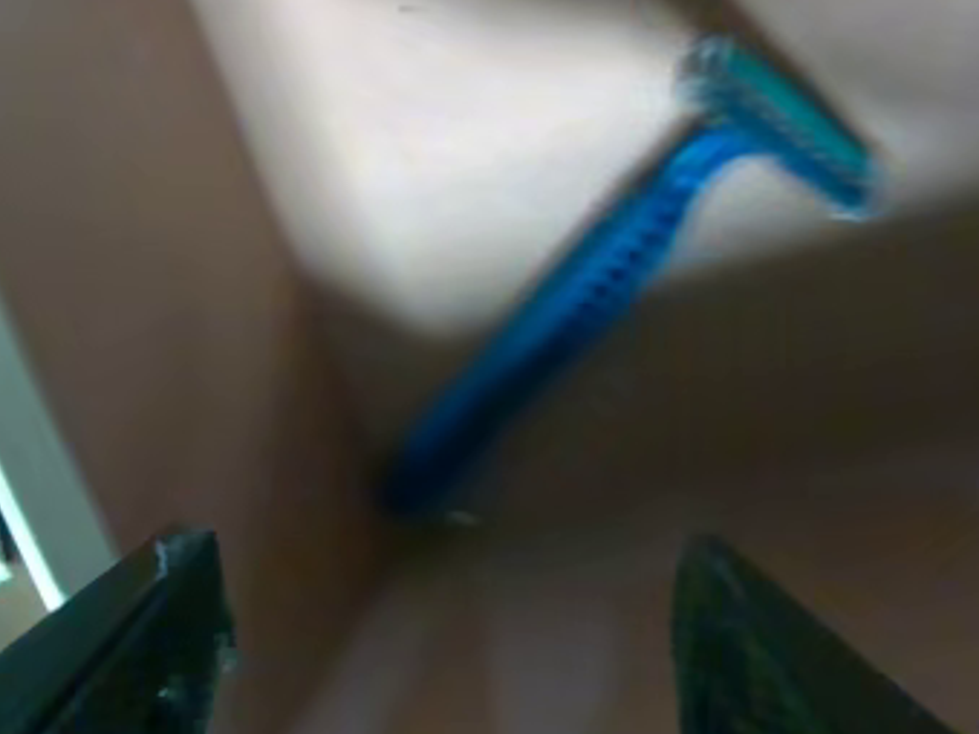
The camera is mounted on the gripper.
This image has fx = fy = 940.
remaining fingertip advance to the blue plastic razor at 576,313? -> 8.9 centimetres
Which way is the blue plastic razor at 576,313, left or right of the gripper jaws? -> Right
